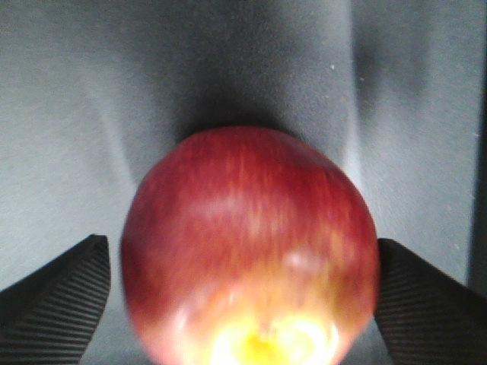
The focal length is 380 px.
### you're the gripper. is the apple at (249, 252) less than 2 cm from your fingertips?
no

